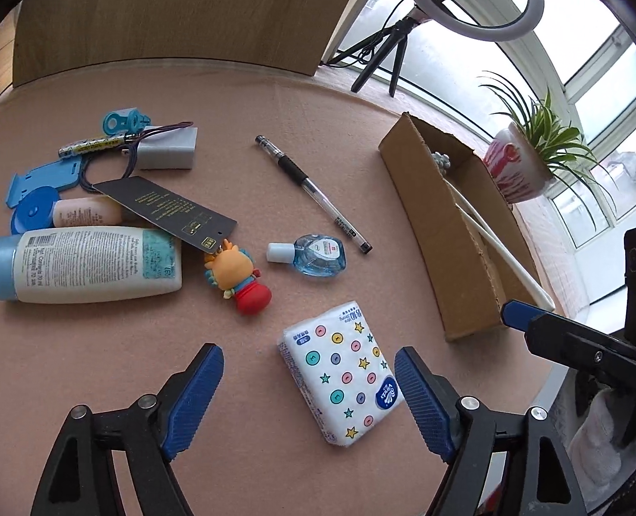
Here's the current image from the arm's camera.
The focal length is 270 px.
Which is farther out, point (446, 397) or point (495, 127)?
Looks like point (495, 127).
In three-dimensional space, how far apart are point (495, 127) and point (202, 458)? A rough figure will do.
Roughly 46 inches in a straight line.
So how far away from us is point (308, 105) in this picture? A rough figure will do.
It's 12 inches away.
